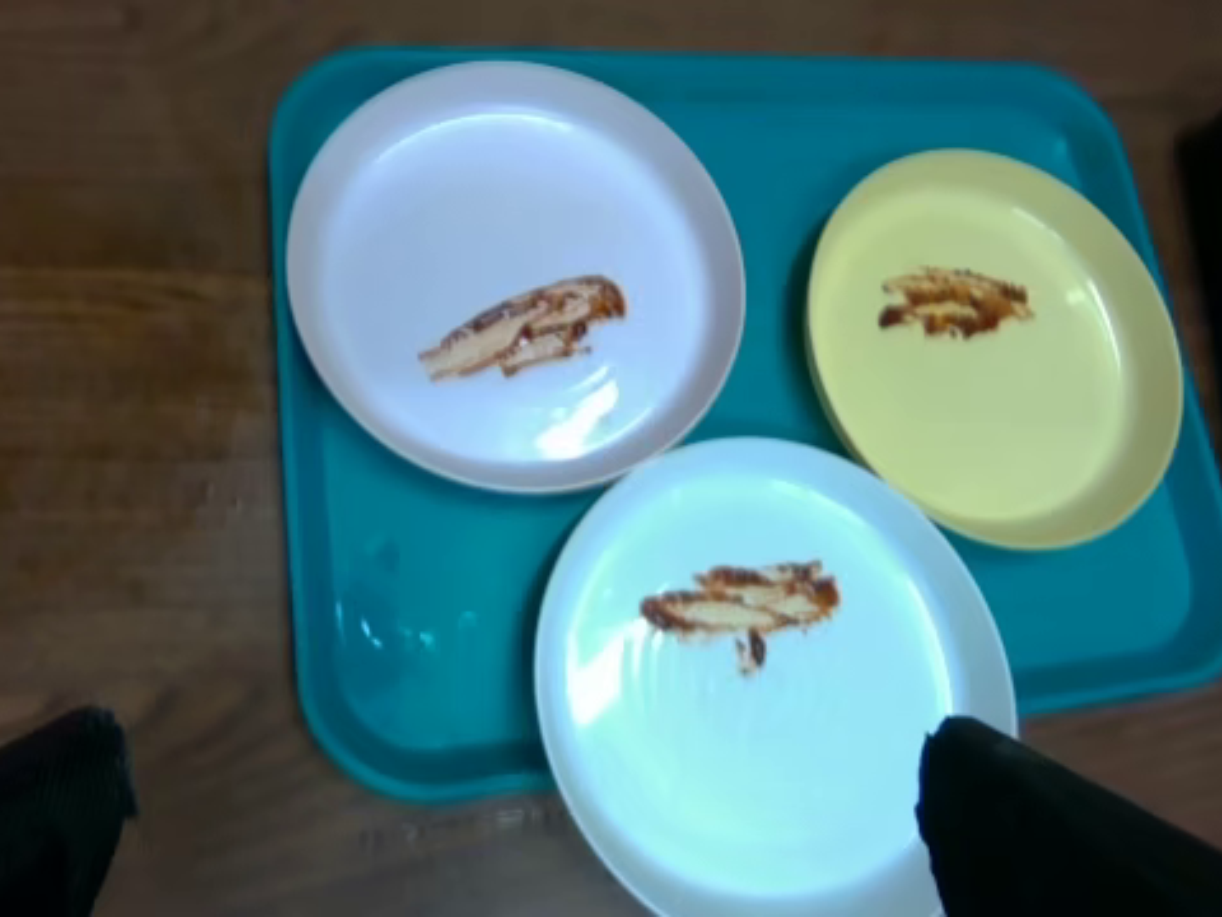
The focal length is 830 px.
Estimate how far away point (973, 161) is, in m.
0.383
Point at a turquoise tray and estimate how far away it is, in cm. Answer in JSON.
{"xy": [423, 556], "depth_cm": 31.9}
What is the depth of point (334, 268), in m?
0.322
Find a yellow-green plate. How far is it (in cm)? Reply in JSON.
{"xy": [1011, 411], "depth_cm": 37.9}
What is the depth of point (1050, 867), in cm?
7.3
